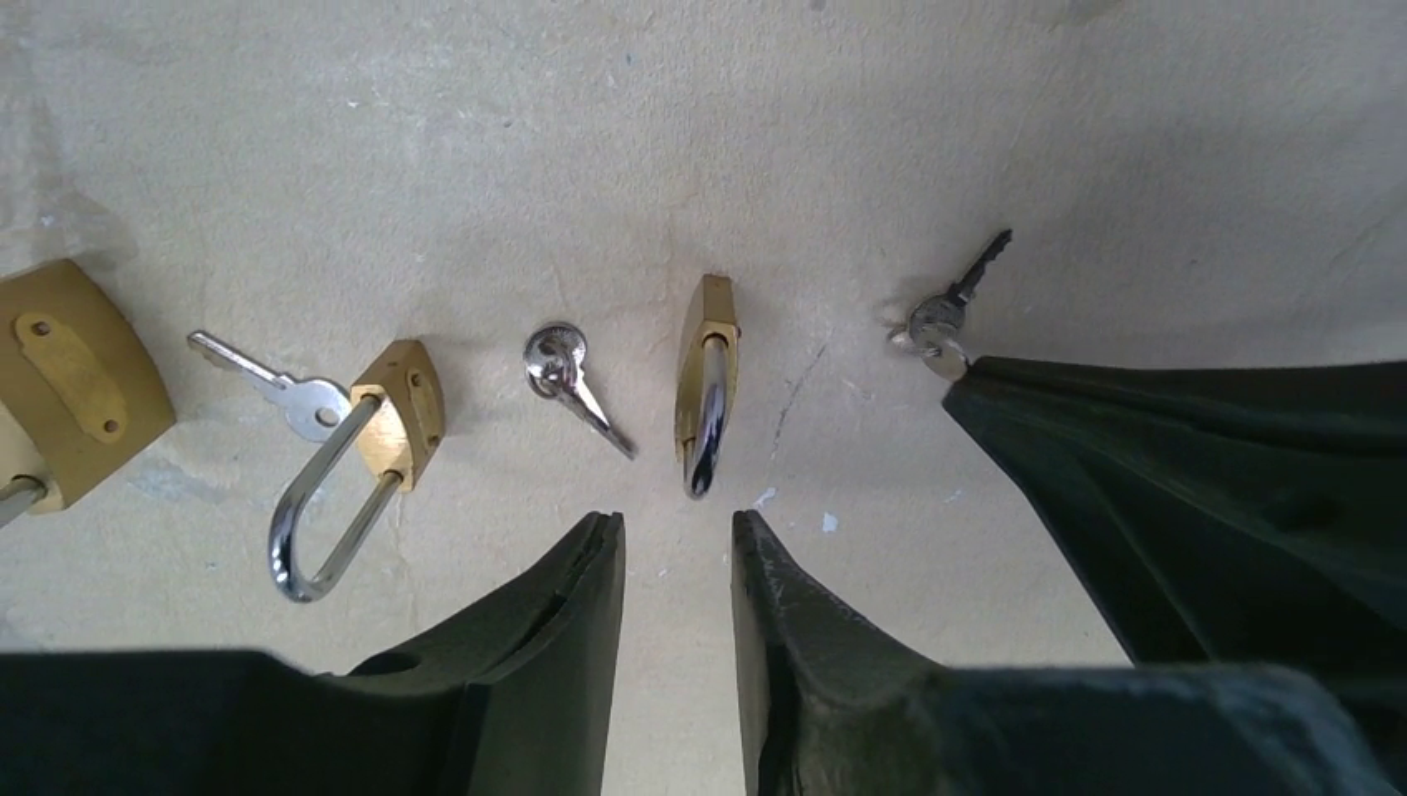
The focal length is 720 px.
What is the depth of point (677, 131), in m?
0.16
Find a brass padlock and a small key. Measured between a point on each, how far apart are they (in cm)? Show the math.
Brass padlock: pixel (85, 402), depth: about 16.4 cm
Small key: pixel (314, 402), depth: about 19.1 cm
Gap in the image plane: about 3.9 cm
Depth gap = 19.1 - 16.4 = 2.7 cm
Total distance = sqrt(gap in the image plane^2 + depth gap^2) = sqrt(3.9^2 + 2.7^2) = 4.7 cm
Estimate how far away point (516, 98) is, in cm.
15.6
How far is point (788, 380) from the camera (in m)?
0.19
